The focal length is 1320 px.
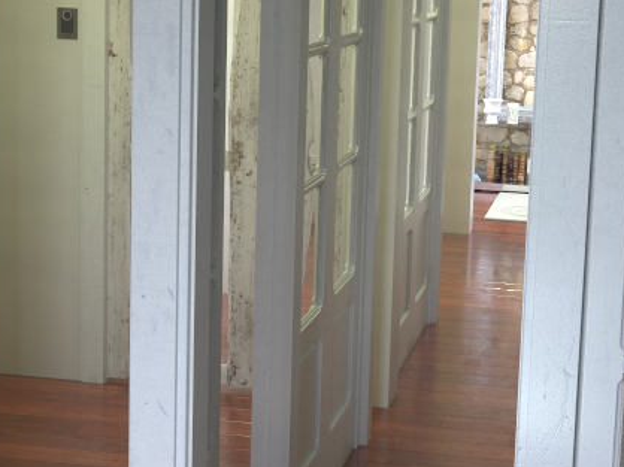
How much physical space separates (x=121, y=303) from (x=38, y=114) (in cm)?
90

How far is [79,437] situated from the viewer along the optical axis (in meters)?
5.36

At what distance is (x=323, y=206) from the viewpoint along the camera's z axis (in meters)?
4.46

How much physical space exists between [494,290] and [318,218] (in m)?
3.36

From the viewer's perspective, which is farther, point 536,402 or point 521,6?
point 521,6

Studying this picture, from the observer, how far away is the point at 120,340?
5.98 m

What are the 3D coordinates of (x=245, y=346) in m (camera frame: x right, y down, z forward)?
(-0.28, 0.49, 5.84)

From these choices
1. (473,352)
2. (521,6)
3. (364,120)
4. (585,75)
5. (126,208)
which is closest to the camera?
(585,75)

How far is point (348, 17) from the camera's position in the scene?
17.7 ft

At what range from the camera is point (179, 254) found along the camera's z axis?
2729 millimetres

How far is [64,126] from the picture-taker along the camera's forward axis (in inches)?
229

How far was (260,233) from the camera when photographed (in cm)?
394

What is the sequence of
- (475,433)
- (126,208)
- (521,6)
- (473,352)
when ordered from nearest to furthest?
1. (475,433)
2. (126,208)
3. (473,352)
4. (521,6)

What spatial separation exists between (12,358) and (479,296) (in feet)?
8.79

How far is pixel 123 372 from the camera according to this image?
6008 mm

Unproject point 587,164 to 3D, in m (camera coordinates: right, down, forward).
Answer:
(0.52, -0.13, 2.48)

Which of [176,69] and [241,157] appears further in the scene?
[241,157]

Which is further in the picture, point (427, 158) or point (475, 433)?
point (427, 158)

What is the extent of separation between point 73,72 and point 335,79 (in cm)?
170

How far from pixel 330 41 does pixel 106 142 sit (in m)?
1.73

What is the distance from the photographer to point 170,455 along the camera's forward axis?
9.22 ft

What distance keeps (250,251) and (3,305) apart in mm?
1147

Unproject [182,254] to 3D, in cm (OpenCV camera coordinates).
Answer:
(-26, 4, 273)
